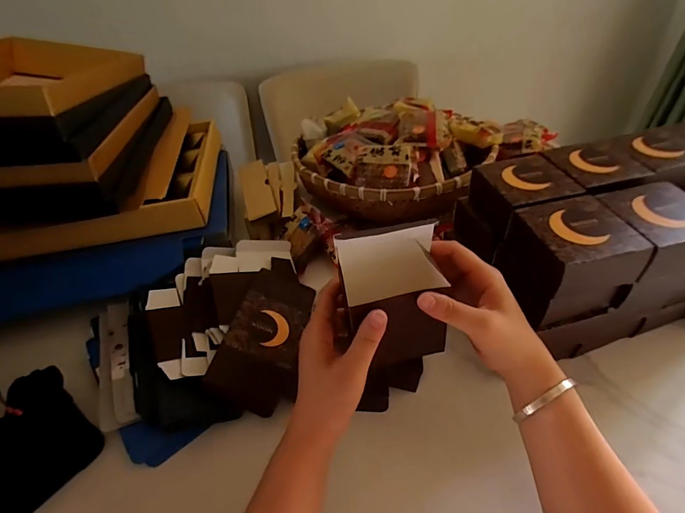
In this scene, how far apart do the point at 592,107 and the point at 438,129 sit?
1.329m

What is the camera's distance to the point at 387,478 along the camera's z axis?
0.549m

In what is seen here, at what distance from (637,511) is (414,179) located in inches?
17.47

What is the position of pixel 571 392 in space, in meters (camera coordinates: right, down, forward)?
(0.188, 0.112, 0.320)

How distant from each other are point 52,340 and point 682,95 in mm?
1580

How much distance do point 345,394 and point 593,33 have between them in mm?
1678

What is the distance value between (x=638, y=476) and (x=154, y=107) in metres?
0.862

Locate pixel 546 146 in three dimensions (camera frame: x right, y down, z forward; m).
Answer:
(0.389, -0.209, 0.743)

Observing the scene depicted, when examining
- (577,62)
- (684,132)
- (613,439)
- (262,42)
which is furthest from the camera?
(262,42)

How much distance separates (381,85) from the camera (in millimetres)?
1068

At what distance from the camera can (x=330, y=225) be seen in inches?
23.43

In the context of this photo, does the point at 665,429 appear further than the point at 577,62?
No

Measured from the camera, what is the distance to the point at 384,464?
0.554 metres

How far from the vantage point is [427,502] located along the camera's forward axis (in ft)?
1.765

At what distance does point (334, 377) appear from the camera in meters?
0.316

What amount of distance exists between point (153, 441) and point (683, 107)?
1.491 metres

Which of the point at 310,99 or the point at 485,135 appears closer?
the point at 485,135

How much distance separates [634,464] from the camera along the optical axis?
380mm

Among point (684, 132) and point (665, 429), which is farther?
point (684, 132)

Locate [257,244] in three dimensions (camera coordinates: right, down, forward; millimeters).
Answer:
(-126, -17, 577)

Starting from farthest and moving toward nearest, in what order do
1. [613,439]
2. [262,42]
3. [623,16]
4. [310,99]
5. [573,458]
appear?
[262,42] → [623,16] → [310,99] → [613,439] → [573,458]

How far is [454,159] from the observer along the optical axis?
0.625 m

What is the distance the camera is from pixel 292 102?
41.48 inches
